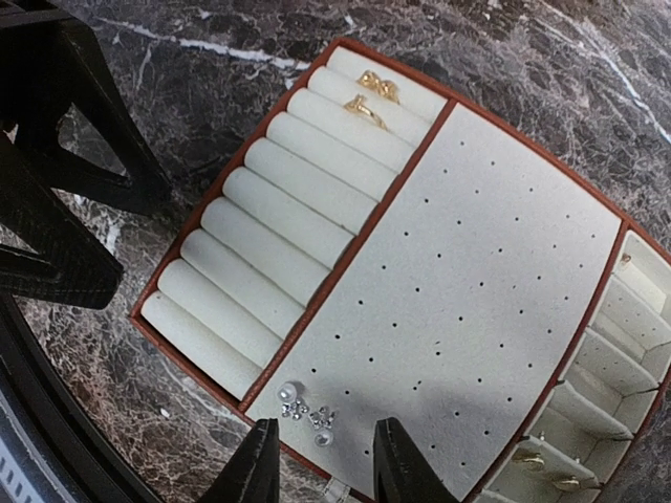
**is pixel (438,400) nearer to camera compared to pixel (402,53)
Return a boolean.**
true

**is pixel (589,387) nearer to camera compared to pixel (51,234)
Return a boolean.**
false

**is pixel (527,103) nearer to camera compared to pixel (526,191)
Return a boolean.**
false

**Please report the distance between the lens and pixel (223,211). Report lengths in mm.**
137 mm

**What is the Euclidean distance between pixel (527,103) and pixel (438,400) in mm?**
147 mm

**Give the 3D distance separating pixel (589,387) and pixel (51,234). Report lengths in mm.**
202 mm

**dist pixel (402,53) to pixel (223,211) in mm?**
120 mm

